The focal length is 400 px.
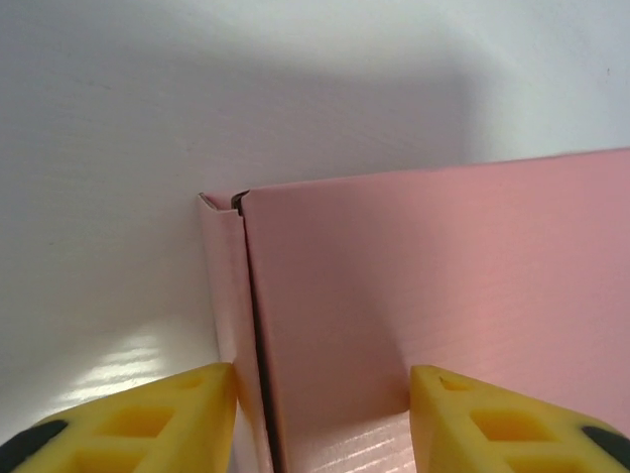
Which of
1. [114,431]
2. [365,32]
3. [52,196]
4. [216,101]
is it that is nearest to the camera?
[114,431]

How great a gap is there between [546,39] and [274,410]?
246 mm

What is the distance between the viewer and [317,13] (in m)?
0.125

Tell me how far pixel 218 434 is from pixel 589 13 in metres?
0.317

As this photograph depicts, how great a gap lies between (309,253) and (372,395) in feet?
0.119

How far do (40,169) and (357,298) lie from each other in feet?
0.250

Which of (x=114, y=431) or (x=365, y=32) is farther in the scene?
(x=365, y=32)

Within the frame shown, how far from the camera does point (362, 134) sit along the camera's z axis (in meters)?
0.144

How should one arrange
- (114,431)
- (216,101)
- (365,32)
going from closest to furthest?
1. (114,431)
2. (216,101)
3. (365,32)

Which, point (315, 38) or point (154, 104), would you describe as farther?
point (315, 38)

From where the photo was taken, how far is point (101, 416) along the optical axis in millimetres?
68

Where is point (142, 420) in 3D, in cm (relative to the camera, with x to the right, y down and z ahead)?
(-3.2, 3.4, 7.2)

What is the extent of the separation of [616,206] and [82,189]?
6.39 inches

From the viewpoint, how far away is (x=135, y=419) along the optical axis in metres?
0.072

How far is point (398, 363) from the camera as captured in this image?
0.094m

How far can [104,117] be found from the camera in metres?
0.093

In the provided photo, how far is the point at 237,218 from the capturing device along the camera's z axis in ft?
0.261

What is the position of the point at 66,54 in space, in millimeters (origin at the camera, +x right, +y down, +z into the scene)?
(-55, -40, 86)

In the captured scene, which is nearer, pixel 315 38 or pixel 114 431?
pixel 114 431

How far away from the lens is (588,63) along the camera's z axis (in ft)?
0.855

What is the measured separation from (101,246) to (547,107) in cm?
24.8

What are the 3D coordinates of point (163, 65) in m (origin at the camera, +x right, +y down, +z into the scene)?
(-0.038, -0.043, 0.099)

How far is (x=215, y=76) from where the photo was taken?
10.8cm
